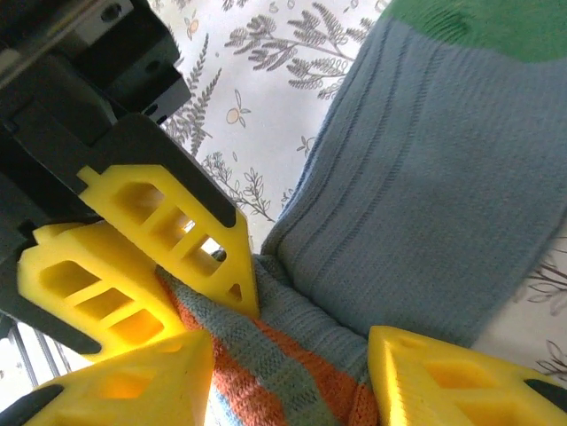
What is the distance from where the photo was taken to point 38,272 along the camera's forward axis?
0.086 m

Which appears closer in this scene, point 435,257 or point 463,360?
point 463,360

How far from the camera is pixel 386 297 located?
10.5 cm

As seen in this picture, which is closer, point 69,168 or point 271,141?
point 69,168

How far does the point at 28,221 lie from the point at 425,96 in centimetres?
11.5

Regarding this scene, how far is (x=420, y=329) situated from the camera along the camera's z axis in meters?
0.101

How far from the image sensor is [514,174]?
0.092 metres

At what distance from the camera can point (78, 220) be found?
96mm

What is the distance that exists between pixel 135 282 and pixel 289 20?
0.433ft

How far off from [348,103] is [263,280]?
68 mm

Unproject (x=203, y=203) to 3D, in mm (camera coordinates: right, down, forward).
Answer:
(-23, -2, 94)

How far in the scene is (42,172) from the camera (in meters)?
0.095

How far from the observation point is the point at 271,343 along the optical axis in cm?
9.4

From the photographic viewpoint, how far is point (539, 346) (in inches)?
3.58

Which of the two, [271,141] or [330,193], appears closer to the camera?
[330,193]

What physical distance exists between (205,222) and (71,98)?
4.4 cm

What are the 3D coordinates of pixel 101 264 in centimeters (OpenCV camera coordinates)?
(-4.8, 1.3, 9.0)

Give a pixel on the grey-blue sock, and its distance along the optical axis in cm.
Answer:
[416,177], 10.4 cm
